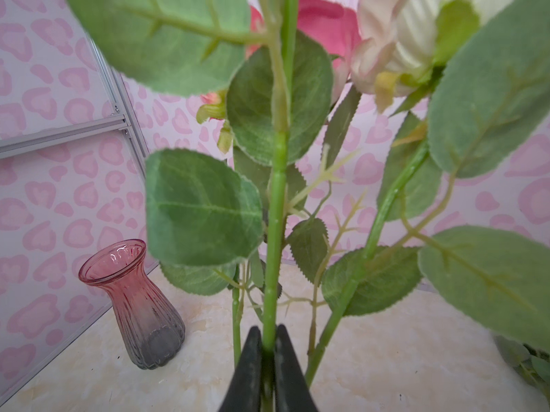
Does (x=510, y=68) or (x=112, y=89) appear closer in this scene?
(x=510, y=68)

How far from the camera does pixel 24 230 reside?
0.48 metres

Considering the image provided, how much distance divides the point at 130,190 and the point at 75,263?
22.8 cm

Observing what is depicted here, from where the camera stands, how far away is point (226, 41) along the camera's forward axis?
73 mm

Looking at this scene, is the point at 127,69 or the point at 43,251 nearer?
the point at 127,69

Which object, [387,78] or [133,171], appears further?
[133,171]

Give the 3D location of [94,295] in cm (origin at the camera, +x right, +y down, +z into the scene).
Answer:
(-49.7, 22.9, 61.2)

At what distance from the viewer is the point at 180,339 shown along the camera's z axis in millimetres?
444

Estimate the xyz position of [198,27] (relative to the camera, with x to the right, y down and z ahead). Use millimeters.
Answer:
(-23, -50, 69)

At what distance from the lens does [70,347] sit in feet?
1.59

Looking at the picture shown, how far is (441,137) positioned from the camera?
0.09m

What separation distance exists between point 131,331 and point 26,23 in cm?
62.7

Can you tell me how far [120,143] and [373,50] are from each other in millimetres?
736

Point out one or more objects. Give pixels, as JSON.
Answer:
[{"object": "red-to-grey ribbed glass vase", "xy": [132, 303]}]

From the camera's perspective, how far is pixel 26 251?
1.588 feet

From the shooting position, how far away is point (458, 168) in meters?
0.09

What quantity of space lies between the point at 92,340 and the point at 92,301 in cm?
15.3

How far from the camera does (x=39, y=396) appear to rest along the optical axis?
40.4 cm
